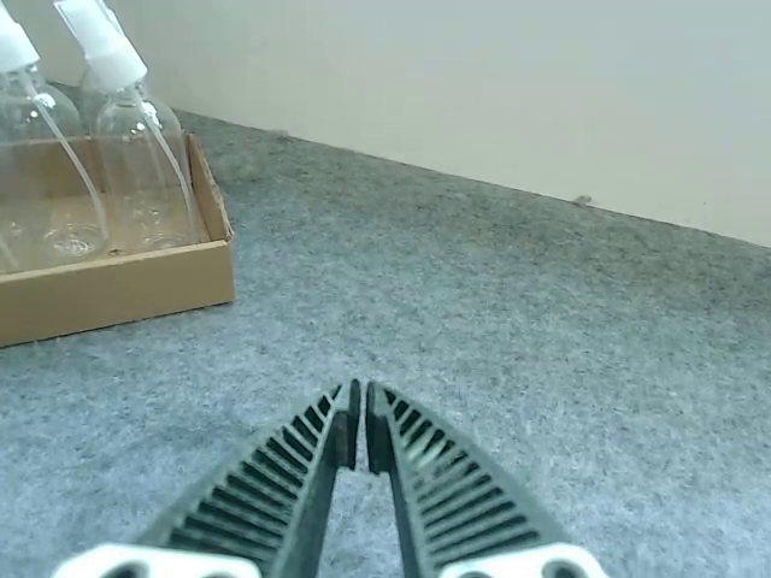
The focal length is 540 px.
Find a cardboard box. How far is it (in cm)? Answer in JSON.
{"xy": [63, 300], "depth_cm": 26.4}
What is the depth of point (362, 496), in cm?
22.3
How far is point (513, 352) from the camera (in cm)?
29.8
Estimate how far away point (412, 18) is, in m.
0.405
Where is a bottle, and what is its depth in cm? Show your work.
Pixel: (140, 139)
Endpoints: (94, 130), (169, 109)
Size in the image = √((169 - 94)² + (130 - 109)²) = 78 px
Physical size ≈ 3.9 cm
Depth = focal length × physical size / size in the image = 540 × 3.9 / 78 = 27.0 cm
